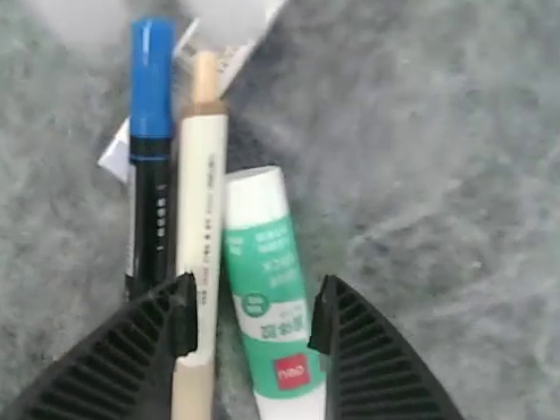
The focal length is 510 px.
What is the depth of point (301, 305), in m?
0.139
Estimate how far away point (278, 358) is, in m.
0.139
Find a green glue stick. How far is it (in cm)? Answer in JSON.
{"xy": [258, 242], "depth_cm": 13.1}
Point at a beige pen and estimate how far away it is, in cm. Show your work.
Position in the image: (202, 126)
Edge pixels: (176, 265), (218, 267)
Apparent size = √((218 - 176)² + (267 - 265)²) = 42 px
True size ≈ 1.1 cm
Depth = focal length × true size / apparent size = 510 × 1.1 / 42 = 13.4 cm
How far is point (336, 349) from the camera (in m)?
0.104
